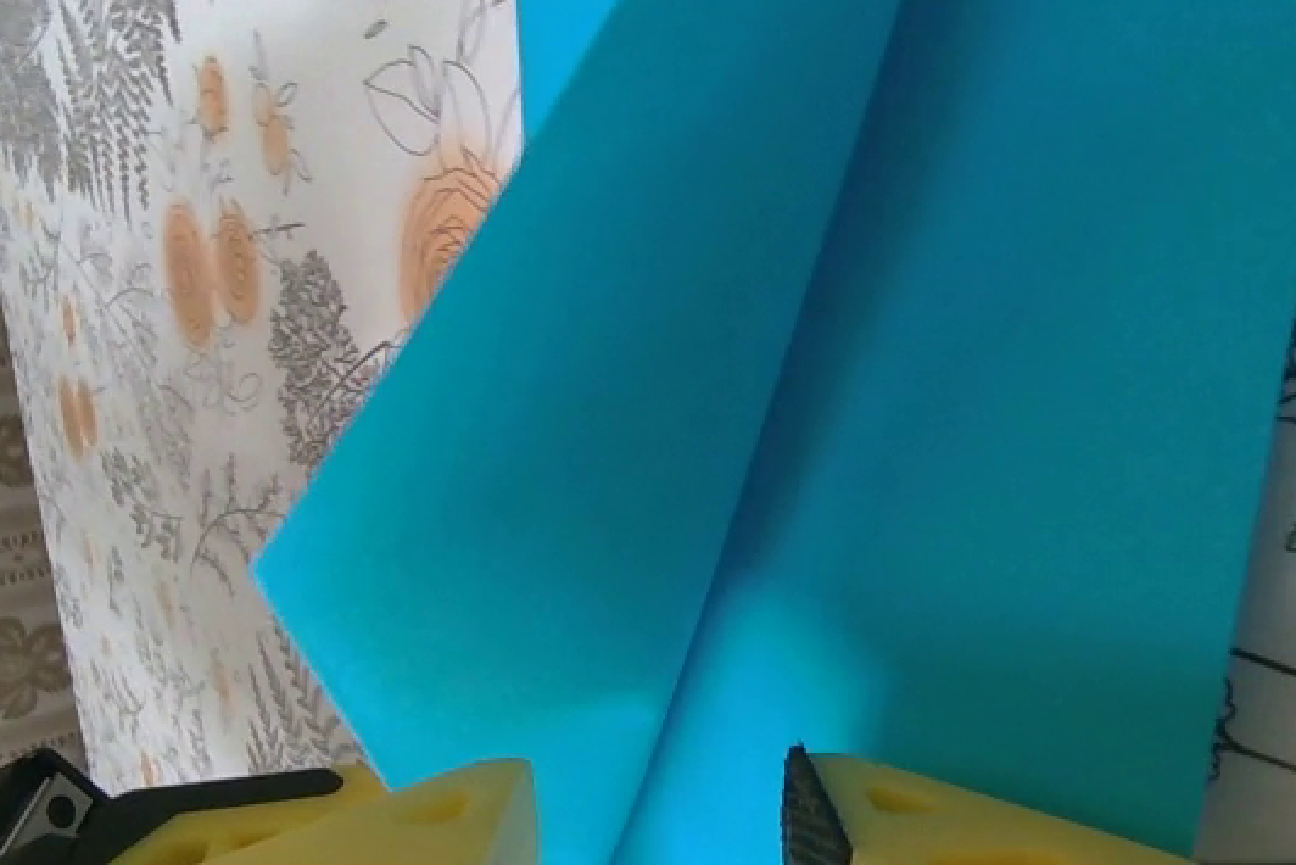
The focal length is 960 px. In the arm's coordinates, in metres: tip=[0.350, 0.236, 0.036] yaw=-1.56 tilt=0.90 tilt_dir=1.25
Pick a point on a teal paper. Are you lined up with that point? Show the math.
Teal paper: at (965, 571)
Spot straight below the gripper: (761, 751)
Offset right in the picture ≈ 0.022 m
Offset up in the picture ≈ 0.025 m
Picture right, in the arm's axes = (cos(yaw), sin(yaw)) = (cos(-1.56), sin(-1.56)) = (0.011, -1.000)
Picture up, in the arm's axes = (-sin(yaw), cos(yaw)) = (1.000, 0.011)
Move = offset right × picture right + offset up × picture up = 0.022 × (0.011, -1.000) + 0.025 × (1.000, 0.011) = (0.025, -0.022) m
Goal = tip + move = (0.350, 0.236) + (0.025, -0.022) = (0.375, 0.214) m
Distance to move = √(0.025² + (-0.022)²) = 0.033 m
Lined up (within 0.02 m)? 0.033 ≥ 0.02, so no
